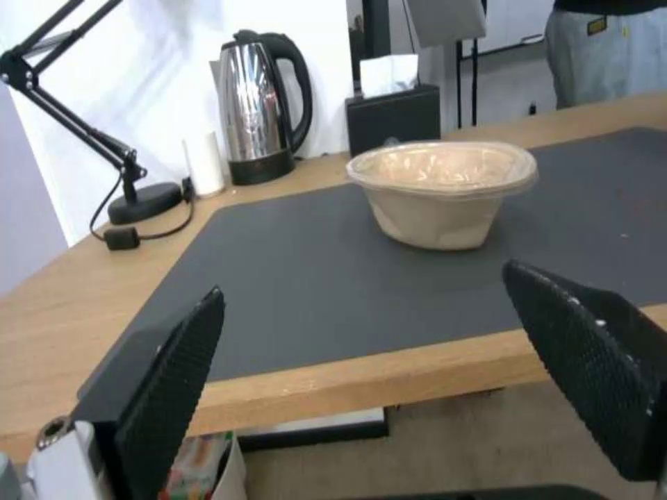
From the beige bowl at pixel (442, 190), how far is the spot at (588, 410)? Use a full sentence. -> The Euclidean distance from the beige bowl at pixel (442, 190) to the spot at (588, 410) measures 0.212 metres.
Who's closer to the camera, the beige bowl at pixel (442, 190) or the spot at (89, 142)? Use a full sentence. -> Looking at the beige bowl at pixel (442, 190) and the spot at (89, 142), what sits nearer the lens is the beige bowl at pixel (442, 190).
Please report the distance between the lens and the spot at (367, 345). Use a full sentence. -> Judging by eye, the spot at (367, 345) is 0.249 metres from the camera.
Is it the case that the spot at (550, 363) lies farther from the camera than the spot at (26, 55)? -> no
Give me the direct distance from the spot at (89, 142) to the spot at (367, 345). Use a full sentence. -> The segment joining the spot at (89, 142) and the spot at (367, 345) has a length of 0.627 metres.
How far is the spot at (588, 410) from me, looking through this camera? Use a full sentence. -> In camera coordinates, the spot at (588, 410) has a depth of 0.089 metres.
Depth to the spot at (122, 378), please. Use a full sentence. -> Measured from the camera, the spot at (122, 378) is 0.078 metres away.
